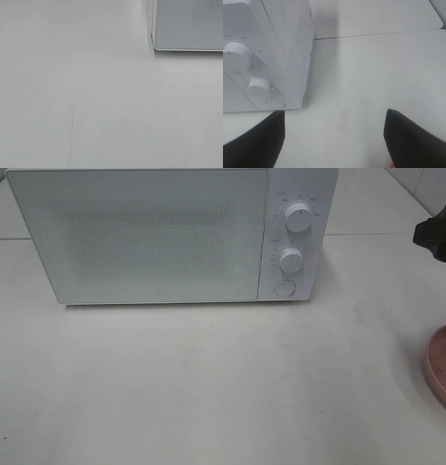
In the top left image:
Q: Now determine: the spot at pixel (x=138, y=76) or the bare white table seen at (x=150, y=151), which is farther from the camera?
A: the spot at pixel (x=138, y=76)
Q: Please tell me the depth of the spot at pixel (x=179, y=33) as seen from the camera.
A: About 457 mm from the camera.
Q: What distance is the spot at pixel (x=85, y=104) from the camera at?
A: Estimated at 428 mm.
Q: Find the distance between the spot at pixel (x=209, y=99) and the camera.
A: Looks like 434 mm.
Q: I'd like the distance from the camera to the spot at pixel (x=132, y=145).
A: 390 mm.
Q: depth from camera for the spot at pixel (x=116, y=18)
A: The depth is 539 mm.
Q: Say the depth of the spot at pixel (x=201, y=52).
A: It's about 486 mm away.
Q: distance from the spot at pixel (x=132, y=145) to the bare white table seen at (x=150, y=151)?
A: ~15 mm
